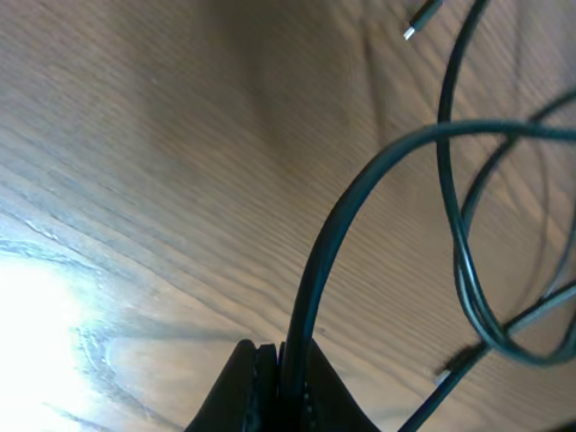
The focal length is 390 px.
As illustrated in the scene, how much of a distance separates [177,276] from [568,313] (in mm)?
395

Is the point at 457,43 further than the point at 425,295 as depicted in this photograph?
No

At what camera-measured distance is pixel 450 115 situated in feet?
0.906

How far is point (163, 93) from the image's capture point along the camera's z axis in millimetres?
195

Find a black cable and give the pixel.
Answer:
(333, 228)

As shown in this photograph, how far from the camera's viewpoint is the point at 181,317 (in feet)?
0.736

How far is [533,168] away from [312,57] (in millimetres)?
223

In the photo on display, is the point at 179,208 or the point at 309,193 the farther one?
the point at 309,193

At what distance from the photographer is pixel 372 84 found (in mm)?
246

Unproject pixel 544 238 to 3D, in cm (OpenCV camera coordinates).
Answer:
(23.0, 2.0, 35.5)

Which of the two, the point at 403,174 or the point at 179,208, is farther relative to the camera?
the point at 403,174

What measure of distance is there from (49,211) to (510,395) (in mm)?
429

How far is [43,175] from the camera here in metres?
0.179

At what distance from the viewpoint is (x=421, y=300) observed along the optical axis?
12.03 inches

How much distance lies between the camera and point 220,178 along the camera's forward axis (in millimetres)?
217

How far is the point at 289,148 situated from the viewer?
0.759 feet

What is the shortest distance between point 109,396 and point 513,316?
33.9 cm

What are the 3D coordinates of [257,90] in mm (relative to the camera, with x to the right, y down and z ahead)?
(-17, -69, 215)
